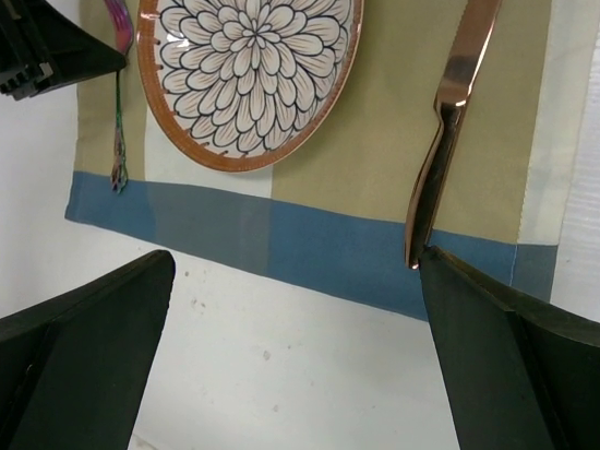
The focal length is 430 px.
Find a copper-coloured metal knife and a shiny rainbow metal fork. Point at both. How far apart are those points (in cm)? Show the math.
Copper-coloured metal knife: pixel (477, 23), depth ≈ 24.5 cm
Shiny rainbow metal fork: pixel (116, 4), depth ≈ 41.0 cm
Difference in the image plane ≈ 29.5 cm
Depth difference = 41.0 - 24.5 = 16.5 cm
Total distance = sqrt(difference in the image plane^2 + depth difference^2) = sqrt(29.5^2 + 16.5^2) = 33.8 cm
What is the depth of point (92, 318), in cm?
9.5
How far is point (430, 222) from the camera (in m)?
0.27
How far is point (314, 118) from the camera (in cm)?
27.4
